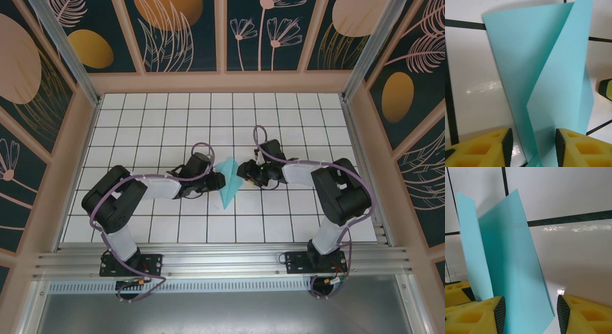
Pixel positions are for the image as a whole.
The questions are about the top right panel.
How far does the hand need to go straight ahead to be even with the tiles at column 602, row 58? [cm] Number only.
8.9
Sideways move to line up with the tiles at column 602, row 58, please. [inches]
right: 3.2
